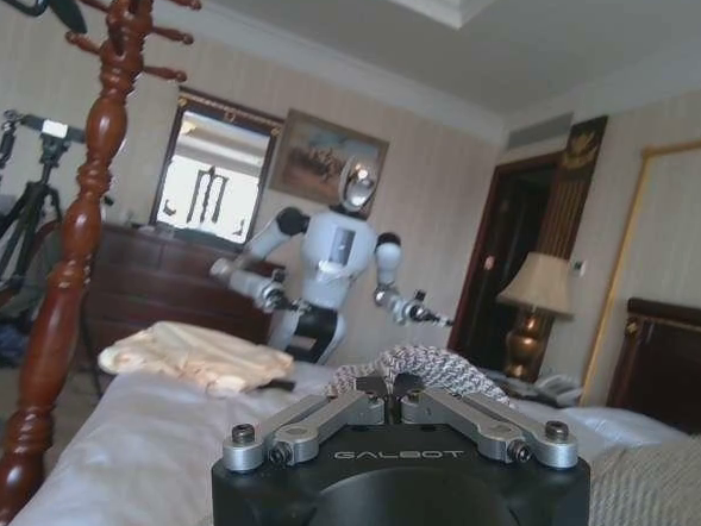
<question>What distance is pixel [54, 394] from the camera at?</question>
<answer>about 1.09 m</answer>
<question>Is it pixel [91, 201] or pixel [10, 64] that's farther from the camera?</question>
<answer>pixel [10, 64]</answer>
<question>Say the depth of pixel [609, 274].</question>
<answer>about 2.53 m</answer>
